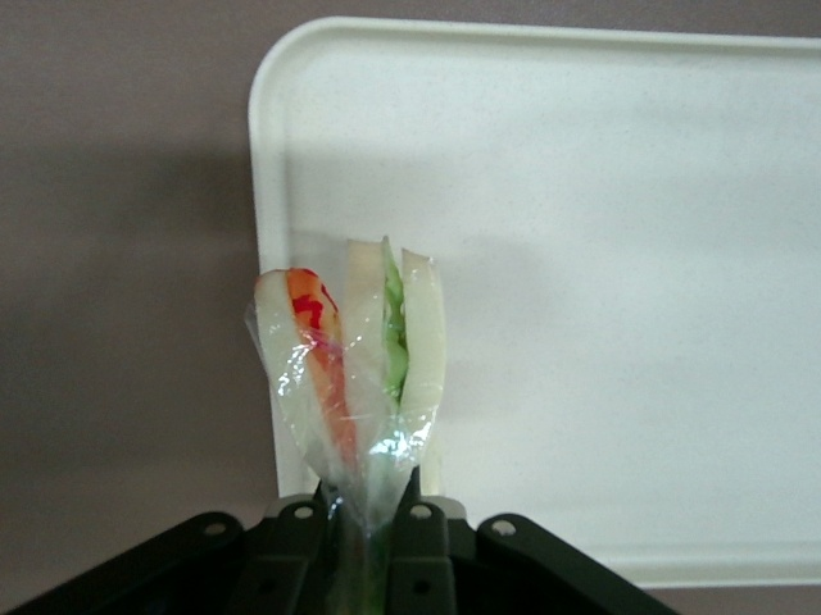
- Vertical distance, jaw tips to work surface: 7.0 cm
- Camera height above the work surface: 20.5 cm
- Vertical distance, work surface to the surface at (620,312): 0.0 cm
